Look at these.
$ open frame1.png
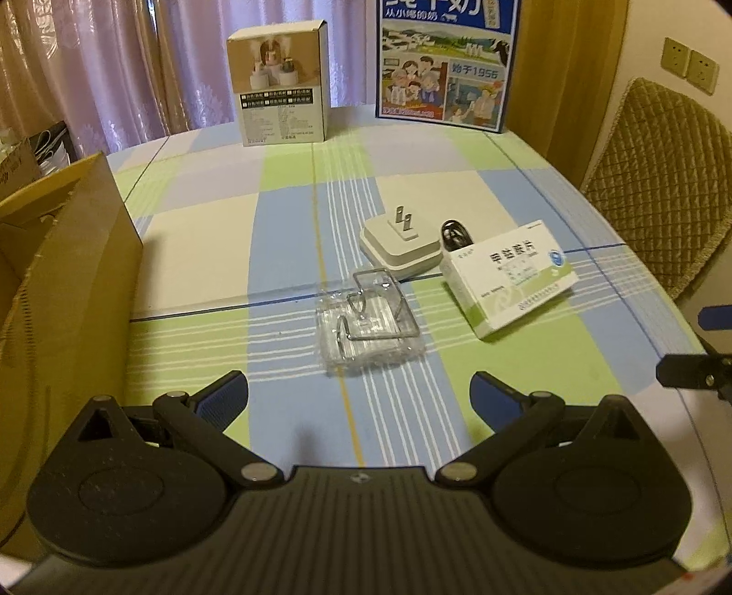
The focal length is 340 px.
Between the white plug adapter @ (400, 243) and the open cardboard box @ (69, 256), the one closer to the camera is the open cardboard box.
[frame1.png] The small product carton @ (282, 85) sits 41.2 cm from the camera.
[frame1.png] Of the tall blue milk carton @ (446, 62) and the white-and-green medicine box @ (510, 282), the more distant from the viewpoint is the tall blue milk carton.
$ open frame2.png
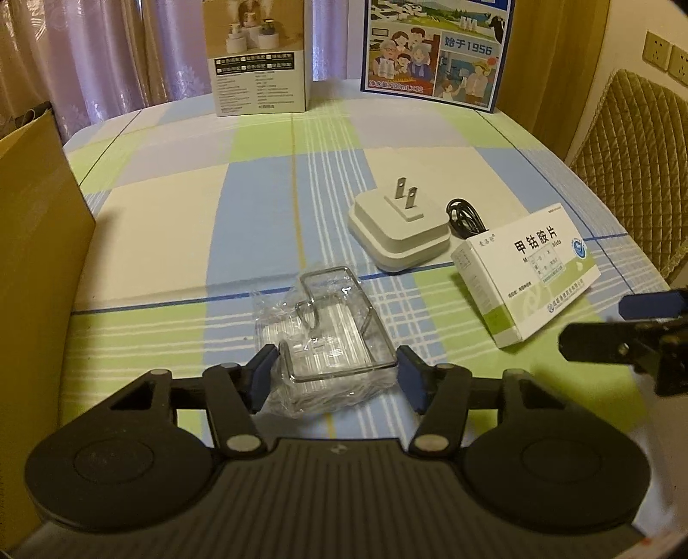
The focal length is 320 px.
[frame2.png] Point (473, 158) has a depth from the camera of 33.7 cm.
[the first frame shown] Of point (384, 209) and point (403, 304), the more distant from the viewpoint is point (384, 209).
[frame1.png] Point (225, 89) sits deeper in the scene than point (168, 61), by 22.7 cm.
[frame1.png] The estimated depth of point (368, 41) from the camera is 113.3 cm.
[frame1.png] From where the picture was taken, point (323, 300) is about 28.2 cm away.
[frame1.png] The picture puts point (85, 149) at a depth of 106.3 cm.
